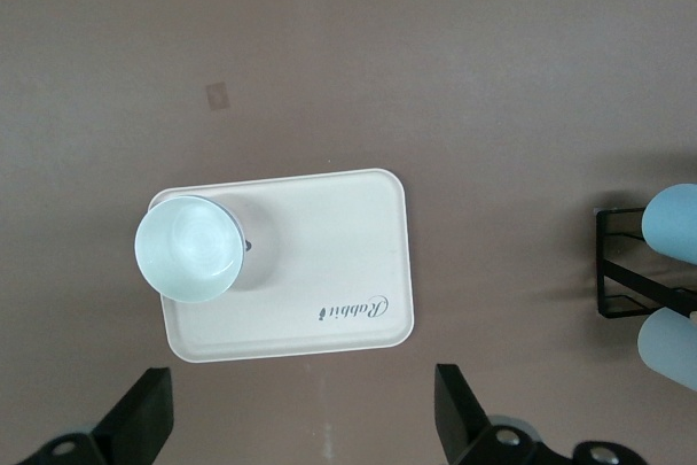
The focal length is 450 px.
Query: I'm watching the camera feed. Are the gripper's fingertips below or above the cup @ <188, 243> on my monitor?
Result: below
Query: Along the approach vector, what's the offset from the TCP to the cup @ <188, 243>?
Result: 14.3 in
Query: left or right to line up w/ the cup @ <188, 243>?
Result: left
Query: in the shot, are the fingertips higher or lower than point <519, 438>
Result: higher
